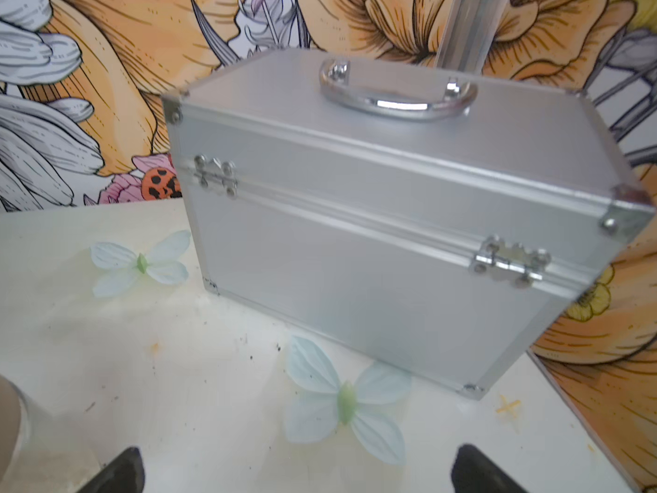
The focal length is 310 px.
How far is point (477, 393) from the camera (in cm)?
23.4
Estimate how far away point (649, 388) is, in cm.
23.5
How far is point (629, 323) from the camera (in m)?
0.243
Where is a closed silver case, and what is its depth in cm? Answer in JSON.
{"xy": [391, 231], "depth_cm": 17.8}
